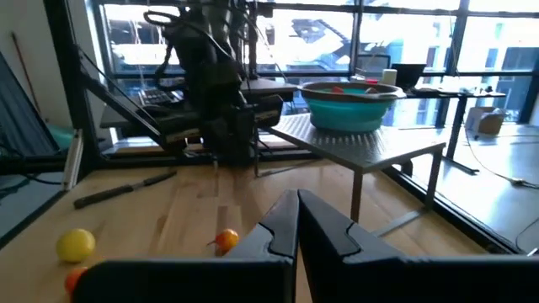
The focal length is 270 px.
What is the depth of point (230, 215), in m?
0.498
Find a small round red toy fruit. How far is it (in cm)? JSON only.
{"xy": [227, 239], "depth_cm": 40.5}
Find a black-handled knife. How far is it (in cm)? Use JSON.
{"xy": [88, 200], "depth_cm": 52.6}
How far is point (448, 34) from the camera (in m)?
3.516
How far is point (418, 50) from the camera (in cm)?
351.6
